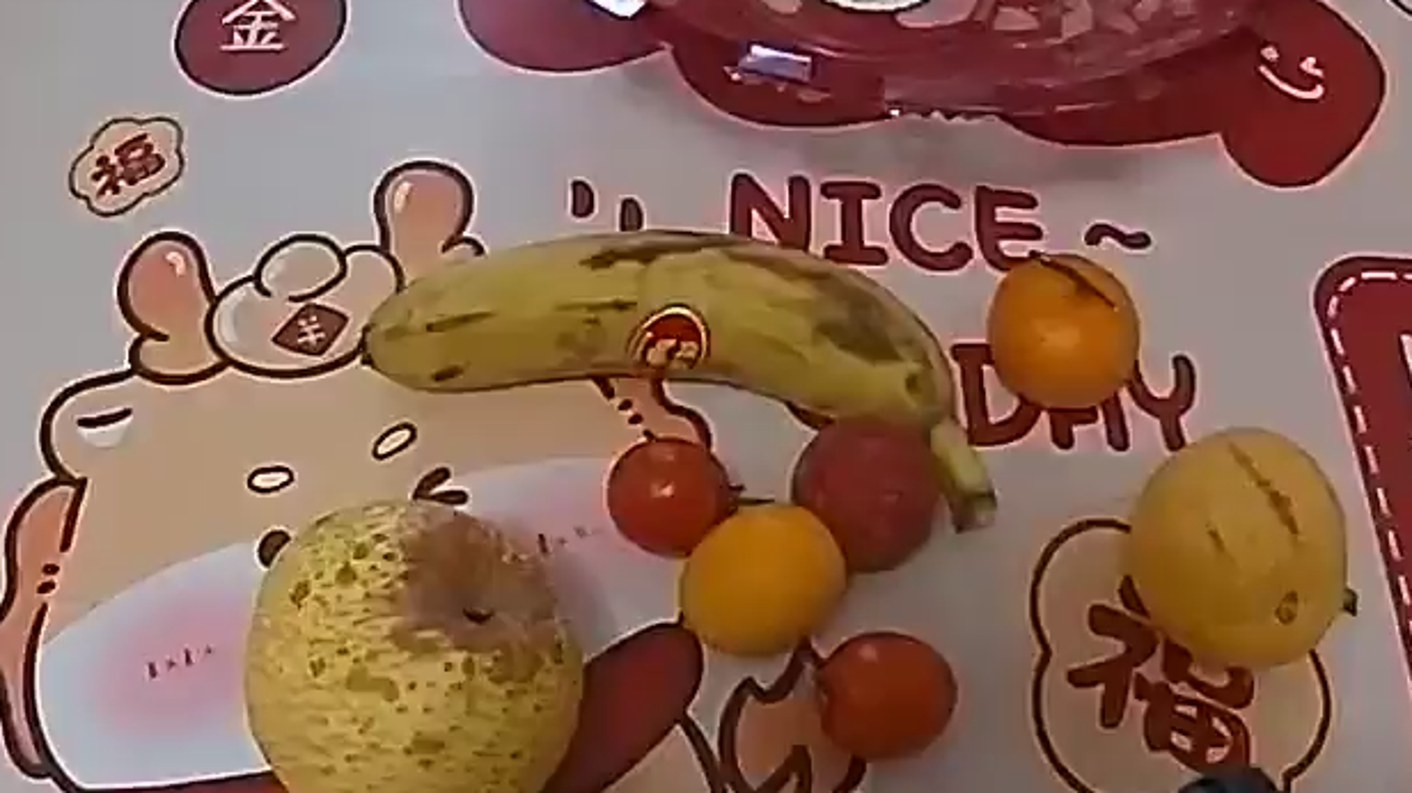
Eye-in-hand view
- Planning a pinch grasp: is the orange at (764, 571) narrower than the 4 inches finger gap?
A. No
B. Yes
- B
